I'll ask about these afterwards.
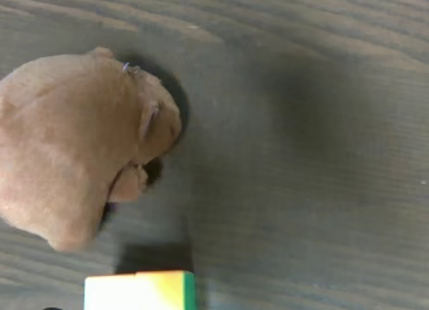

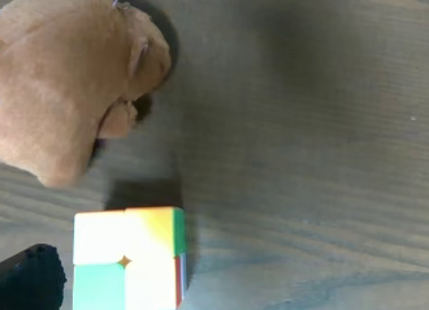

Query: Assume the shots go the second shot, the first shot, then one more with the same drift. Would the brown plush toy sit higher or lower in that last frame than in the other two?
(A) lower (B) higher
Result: (A)
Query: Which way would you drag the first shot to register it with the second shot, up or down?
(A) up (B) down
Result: (A)
